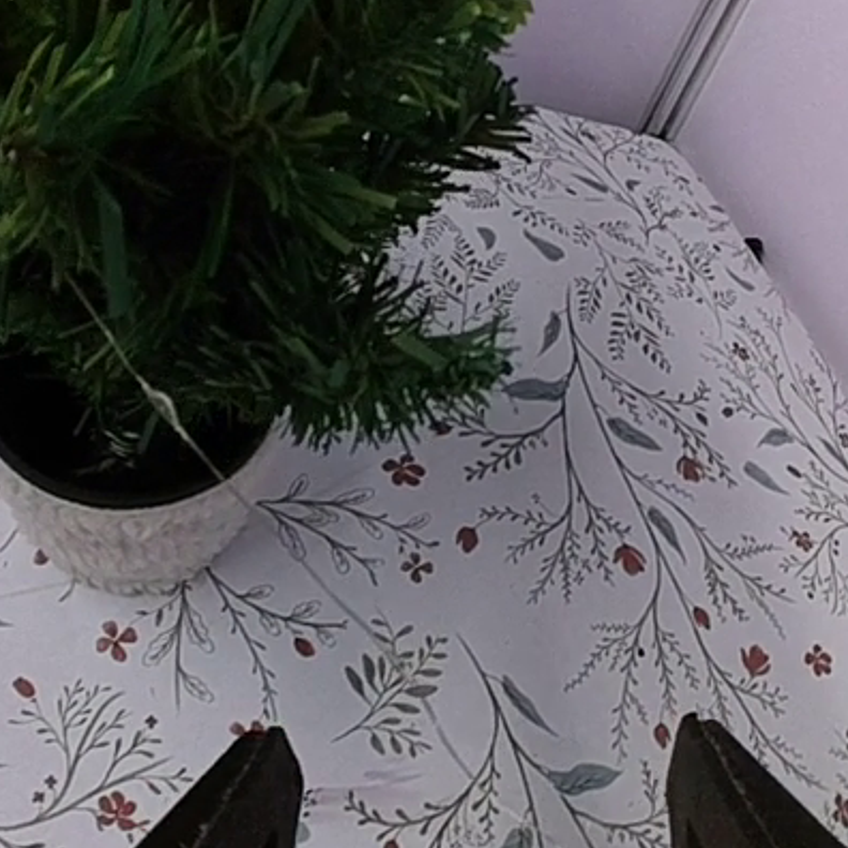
does the pot at [140, 532] fall within 0.2 m of gripper tips
Yes or no?
yes
How far should you strafe to line up with the foliage at [140, 120] in metres? Reply in plain English.
For the fingers to line up with the foliage at [140, 120], the hand should shift 0.039 m to the left.
What's the vertical misalignment between the gripper heading and the foliage at [140, 120], seen in the wrist cam in metres? Reply in plain English.
In the gripper's frame, the foliage at [140, 120] sits relative to its pointing line, up or down, at 0.083 m up.
Advance the TCP 0.04 m along its approach direction: would it remain short of the foliage at [140, 120]? Yes or no?
no
